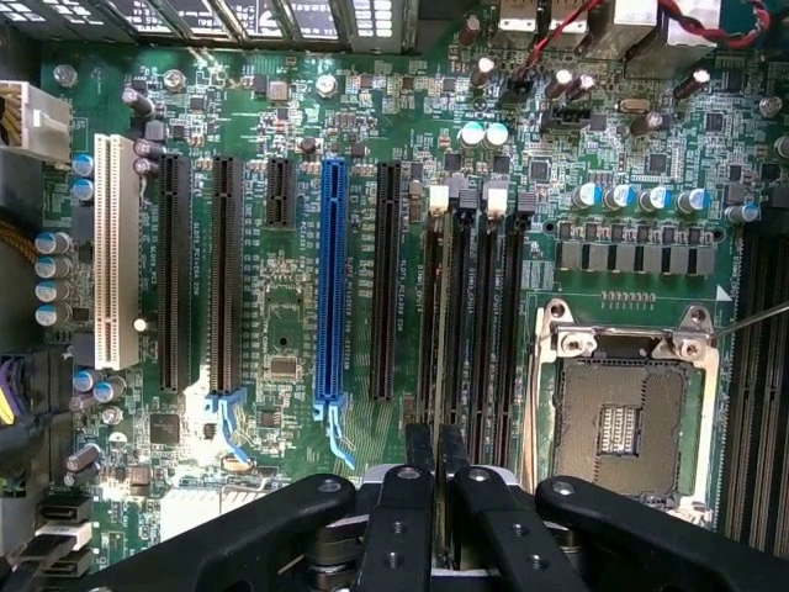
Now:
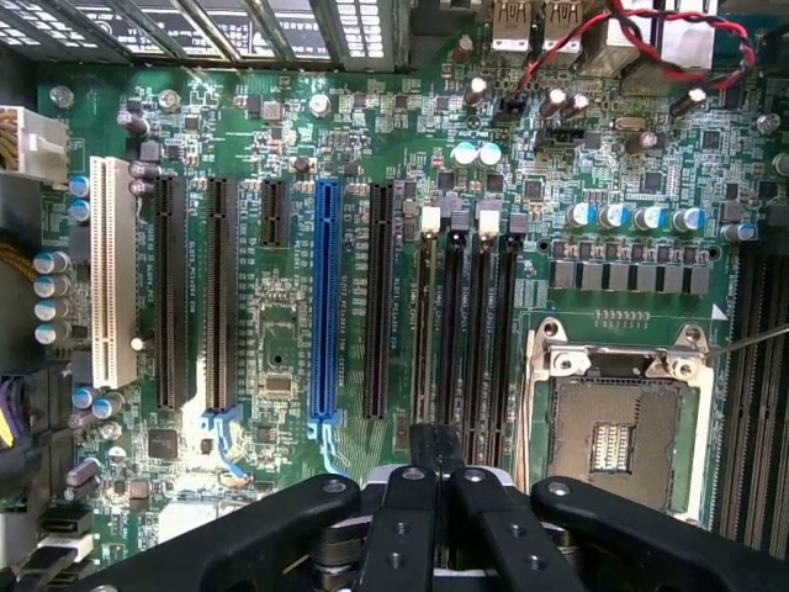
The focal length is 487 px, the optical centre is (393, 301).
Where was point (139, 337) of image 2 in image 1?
[142, 318]
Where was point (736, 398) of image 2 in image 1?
[741, 379]
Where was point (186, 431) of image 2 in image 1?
[189, 415]
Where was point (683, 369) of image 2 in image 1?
[689, 349]
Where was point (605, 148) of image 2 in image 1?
[611, 130]
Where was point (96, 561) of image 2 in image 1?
[95, 550]
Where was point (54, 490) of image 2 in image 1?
[53, 476]
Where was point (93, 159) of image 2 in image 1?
[97, 137]
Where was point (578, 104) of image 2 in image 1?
[585, 84]
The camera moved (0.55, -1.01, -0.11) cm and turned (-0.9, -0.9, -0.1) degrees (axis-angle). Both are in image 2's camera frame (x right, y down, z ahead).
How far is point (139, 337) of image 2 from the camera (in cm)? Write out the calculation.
Same point in image 1: (142, 318)
Lens distortion: small
Corrected for the turn = (142, 318) rotated by (0.9, 0.9, 0.1) degrees = (152, 310)
Shift in y = 310 − 337 = -27 px
Pixels from centre = 310 − 301 = 9 px
Depth = (focal length × move down − pixels from centre × move ahead) ÷ shift = (487 × (-1.01) − 9 × (-0.11)) ÷ (-27) = (-491.87 − (-0.99)) ÷ (-27) = -490.88 ÷ (-27) = 18.2 cm
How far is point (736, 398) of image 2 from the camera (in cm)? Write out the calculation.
Same point in image 1: (741, 379)
Lens distortion: small
Corrected for the turn = (741, 379) rotated by (0.9, 0.9, 0.1) degrees = (752, 373)
Shift in y = 373 − 398 = -25 px
Pixels from centre = 373 − 301 = 72 px
Depth = (focal length × move down − pixels from centre × move ahead) ÷ shift = (487 × (-1.01) − 72 × (-0.11)) ÷ (-25) = (-491.87 − (-7.92)) ÷ (-25) = -483.95 ÷ (-25) = 19.4 cm
